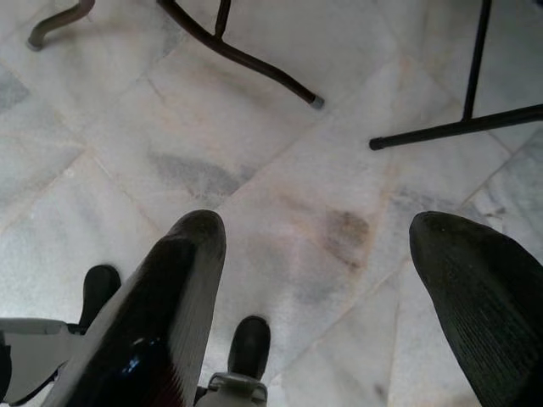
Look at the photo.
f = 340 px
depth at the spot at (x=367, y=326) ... 651 mm
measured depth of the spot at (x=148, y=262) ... 70 mm
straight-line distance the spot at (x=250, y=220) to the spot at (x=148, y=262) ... 612 mm
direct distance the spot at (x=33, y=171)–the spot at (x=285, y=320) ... 594 mm
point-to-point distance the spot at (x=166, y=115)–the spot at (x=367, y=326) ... 583 mm
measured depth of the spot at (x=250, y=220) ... 681 mm
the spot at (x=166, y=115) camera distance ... 713 mm
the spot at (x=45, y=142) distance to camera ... 709 mm
